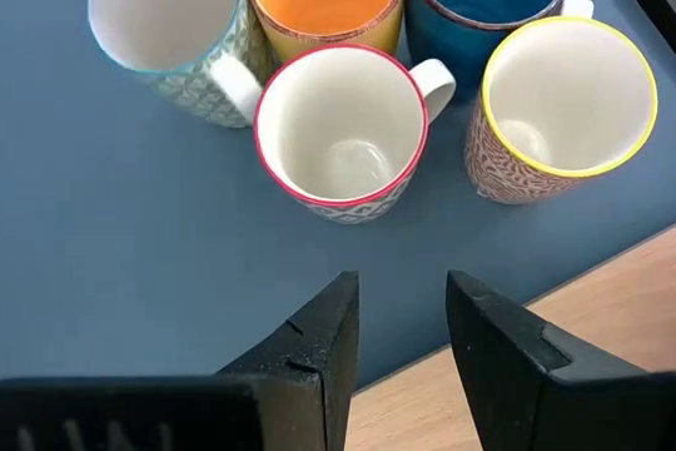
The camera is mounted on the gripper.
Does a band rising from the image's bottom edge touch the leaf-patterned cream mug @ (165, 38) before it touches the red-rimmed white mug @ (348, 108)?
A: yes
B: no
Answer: B
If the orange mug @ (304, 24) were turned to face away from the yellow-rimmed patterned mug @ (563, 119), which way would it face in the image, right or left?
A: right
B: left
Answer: B
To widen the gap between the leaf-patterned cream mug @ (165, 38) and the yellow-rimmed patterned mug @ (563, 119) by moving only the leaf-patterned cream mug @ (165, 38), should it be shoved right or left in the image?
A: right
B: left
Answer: B
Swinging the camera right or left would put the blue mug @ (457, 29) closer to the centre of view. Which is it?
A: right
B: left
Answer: A
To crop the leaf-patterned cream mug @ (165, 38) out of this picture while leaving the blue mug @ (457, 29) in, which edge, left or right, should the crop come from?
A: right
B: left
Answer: B
